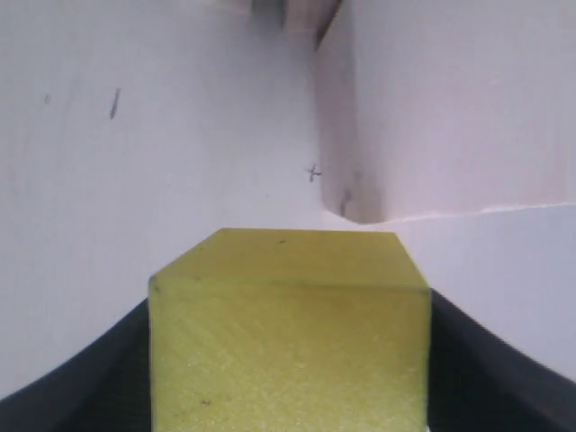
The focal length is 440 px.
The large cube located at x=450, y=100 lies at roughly 154mm from the camera.
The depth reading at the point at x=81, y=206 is 227mm.
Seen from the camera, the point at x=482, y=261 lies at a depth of 245mm.
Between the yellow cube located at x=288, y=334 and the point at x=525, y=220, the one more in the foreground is the yellow cube located at x=288, y=334.
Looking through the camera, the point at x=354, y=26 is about 152mm away.
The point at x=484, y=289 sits 246mm from the camera.
